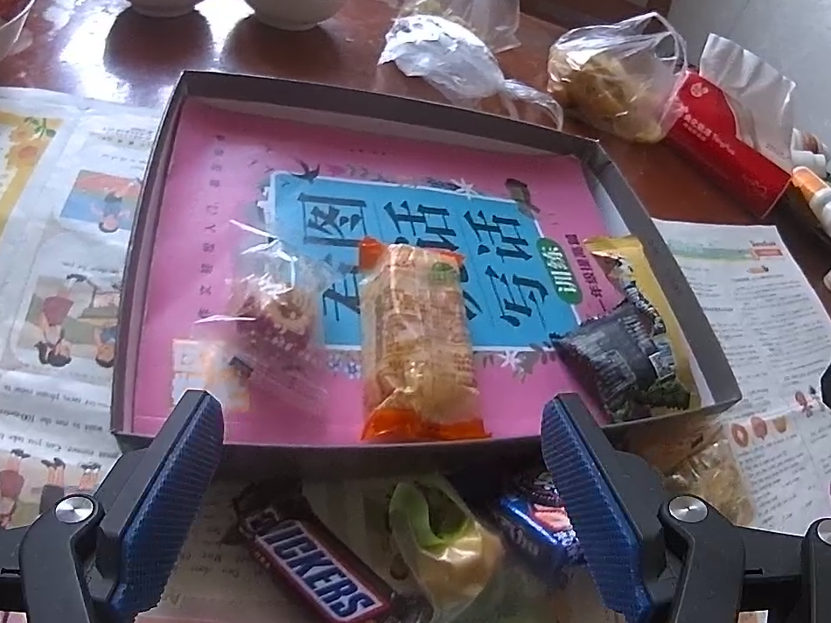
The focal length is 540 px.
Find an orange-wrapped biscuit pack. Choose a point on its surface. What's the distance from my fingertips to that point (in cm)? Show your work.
Where the fingertips would meet: pixel (386, 399), depth ≈ 13.1 cm
Orange-wrapped biscuit pack: pixel (420, 375), depth ≈ 20.1 cm
Ahead = object depth − fingertip depth = 20.1 − 13.1 = 7.0 cm
Right of the fingertips ≈ 1.3 cm
Down from the fingertips ≈ 1.0 cm
Total distance = √(ahead² + right² + down²) = √(7.0² + 1.3² + 1.0²) = 7.2 cm
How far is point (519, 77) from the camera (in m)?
0.540
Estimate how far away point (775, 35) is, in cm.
84.6
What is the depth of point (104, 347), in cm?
20.7
